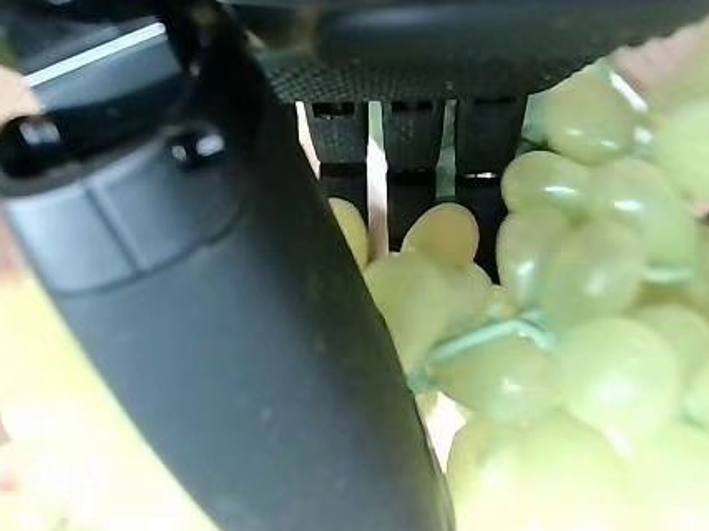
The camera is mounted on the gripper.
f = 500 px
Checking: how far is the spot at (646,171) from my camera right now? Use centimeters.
About 10.6 centimeters.
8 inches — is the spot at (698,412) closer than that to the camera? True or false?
True.
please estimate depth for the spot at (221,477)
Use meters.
About 0.065 meters.
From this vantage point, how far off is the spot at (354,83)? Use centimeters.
About 7.3 centimeters.
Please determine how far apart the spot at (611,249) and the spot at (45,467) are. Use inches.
About 5.0 inches.
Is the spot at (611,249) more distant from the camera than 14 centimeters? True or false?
False.
